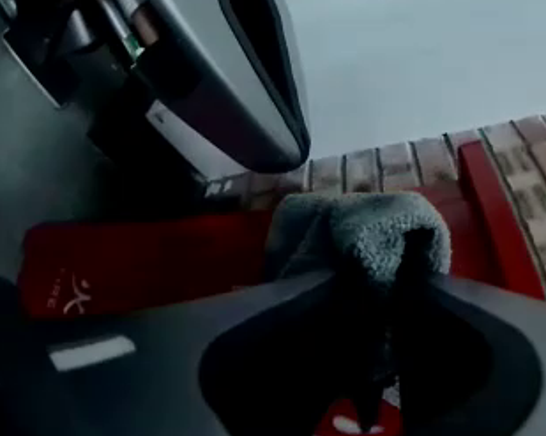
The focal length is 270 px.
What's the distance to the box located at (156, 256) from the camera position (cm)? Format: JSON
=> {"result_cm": 22.9}
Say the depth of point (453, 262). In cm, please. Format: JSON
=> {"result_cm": 11.9}
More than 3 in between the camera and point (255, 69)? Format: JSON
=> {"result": true}
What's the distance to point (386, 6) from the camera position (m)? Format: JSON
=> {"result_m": 0.285}
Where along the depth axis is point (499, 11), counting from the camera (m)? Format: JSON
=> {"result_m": 0.210}
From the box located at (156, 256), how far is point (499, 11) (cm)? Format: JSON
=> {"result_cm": 51.7}
